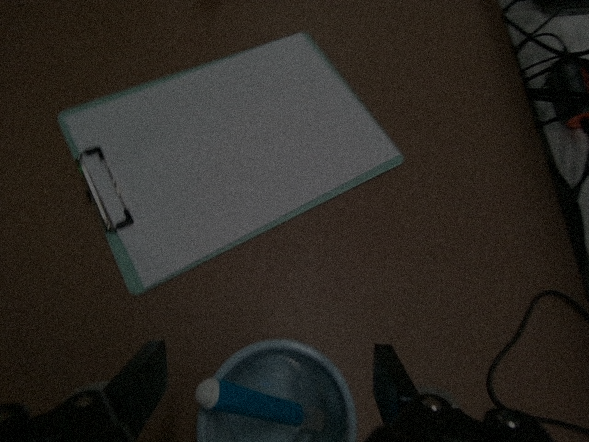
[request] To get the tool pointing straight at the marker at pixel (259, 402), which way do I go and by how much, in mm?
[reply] Jog 11mm to the left and 52mm down.
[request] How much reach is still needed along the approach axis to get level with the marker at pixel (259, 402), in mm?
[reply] I'd say 41mm.
